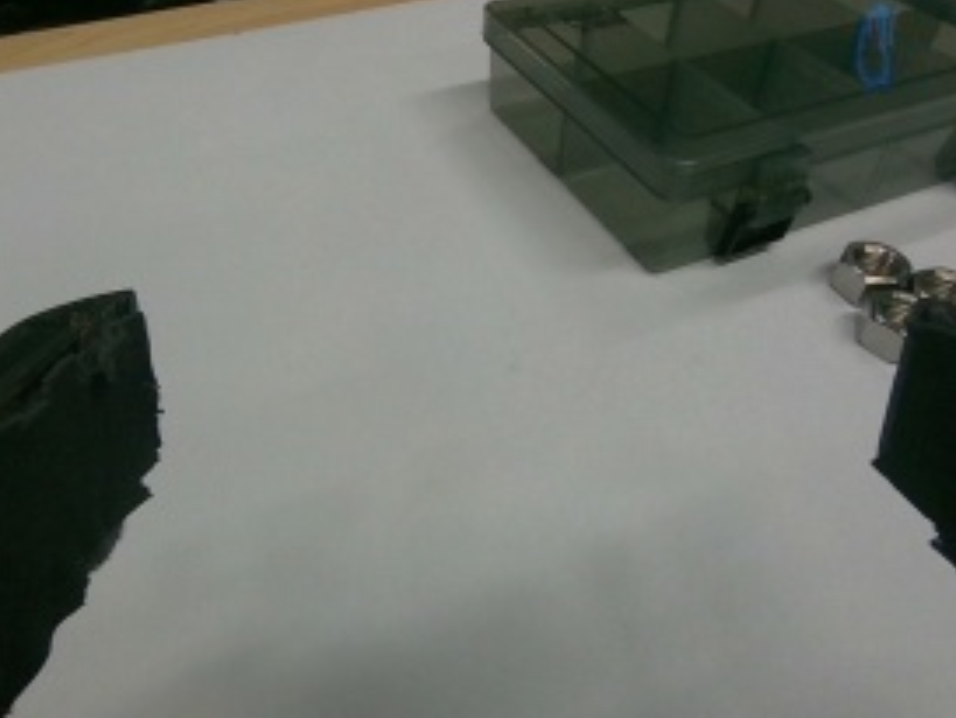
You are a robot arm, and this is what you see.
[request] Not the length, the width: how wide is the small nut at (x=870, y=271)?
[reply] 2.3 cm.
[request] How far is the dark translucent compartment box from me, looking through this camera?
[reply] 24.2 cm.
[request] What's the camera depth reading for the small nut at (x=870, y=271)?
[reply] 24.3 cm.
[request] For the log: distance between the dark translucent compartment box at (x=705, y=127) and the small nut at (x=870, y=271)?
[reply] 7.0 cm.
